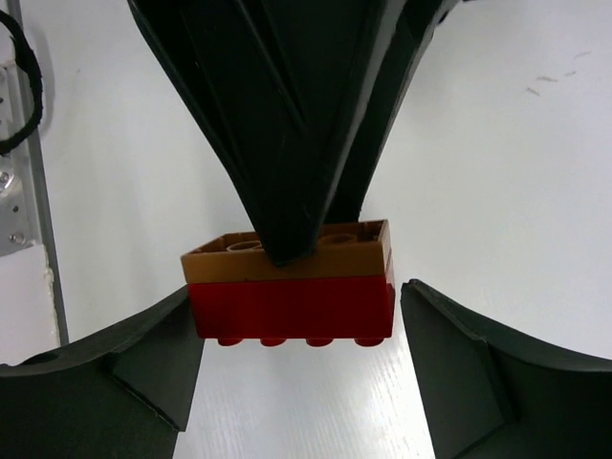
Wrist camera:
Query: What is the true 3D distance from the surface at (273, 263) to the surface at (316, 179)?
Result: 3.2 cm
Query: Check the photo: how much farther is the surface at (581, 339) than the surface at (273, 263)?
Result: 18.2 cm
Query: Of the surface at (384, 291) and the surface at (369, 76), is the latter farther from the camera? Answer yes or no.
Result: no
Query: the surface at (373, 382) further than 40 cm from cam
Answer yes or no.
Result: no
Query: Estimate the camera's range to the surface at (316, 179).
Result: 9.0 cm
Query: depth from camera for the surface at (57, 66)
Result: 39.0 cm
